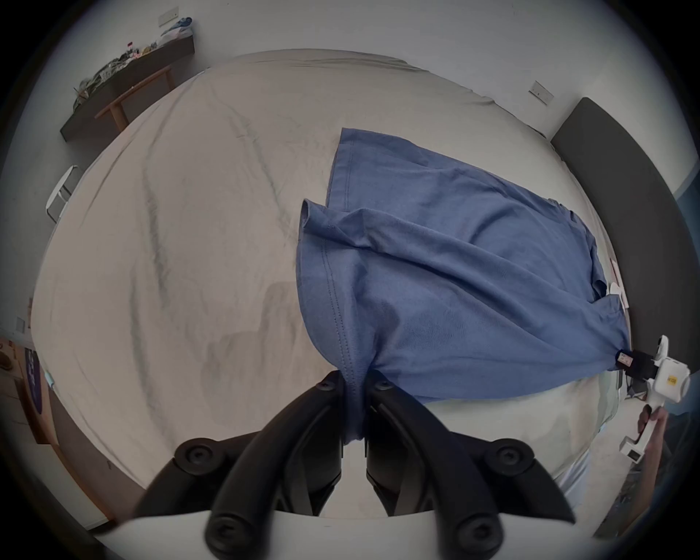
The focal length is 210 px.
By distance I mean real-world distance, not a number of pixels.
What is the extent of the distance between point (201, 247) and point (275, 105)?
338 mm

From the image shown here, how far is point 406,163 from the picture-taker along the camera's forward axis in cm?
24.2

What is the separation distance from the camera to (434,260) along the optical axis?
17.9cm

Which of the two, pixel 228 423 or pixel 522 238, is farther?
pixel 522 238

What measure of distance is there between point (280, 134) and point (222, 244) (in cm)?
20.4

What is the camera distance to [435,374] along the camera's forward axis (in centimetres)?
14.1

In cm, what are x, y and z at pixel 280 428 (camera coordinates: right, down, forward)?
(-2.4, 5.1, 5.7)

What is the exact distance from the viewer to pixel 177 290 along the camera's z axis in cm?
15.6

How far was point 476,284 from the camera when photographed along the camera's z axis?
0.577ft

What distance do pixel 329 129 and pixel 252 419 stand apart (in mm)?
387

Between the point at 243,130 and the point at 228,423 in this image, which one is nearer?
the point at 228,423

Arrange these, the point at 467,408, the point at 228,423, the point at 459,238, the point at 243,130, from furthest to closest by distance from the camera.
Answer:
the point at 243,130
the point at 459,238
the point at 467,408
the point at 228,423

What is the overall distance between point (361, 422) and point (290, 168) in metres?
0.265

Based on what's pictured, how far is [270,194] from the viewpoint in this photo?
0.686 feet

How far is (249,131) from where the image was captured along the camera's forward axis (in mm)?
253

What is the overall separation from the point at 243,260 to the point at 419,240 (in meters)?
0.164

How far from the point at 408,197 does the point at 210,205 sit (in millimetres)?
228

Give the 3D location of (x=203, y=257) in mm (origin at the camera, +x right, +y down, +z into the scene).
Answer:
(-145, -23, 172)

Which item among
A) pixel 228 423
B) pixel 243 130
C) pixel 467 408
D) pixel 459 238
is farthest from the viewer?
pixel 243 130

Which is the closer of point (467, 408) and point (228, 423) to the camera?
point (228, 423)

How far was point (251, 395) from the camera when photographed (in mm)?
140

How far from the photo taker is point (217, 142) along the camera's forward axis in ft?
0.775

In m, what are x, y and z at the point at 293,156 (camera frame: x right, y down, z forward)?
(-0.076, -0.167, 0.239)
